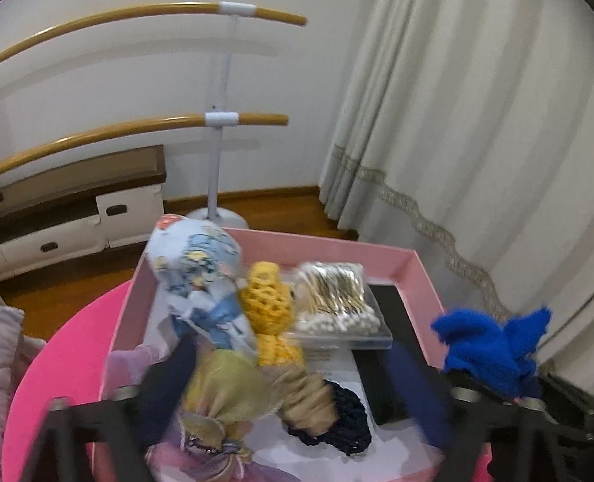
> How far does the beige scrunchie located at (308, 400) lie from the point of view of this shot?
16.3 cm
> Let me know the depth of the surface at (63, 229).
78.5 cm
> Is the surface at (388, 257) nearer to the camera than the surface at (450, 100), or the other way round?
the surface at (388, 257)
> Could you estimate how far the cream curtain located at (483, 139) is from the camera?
71.7 cm
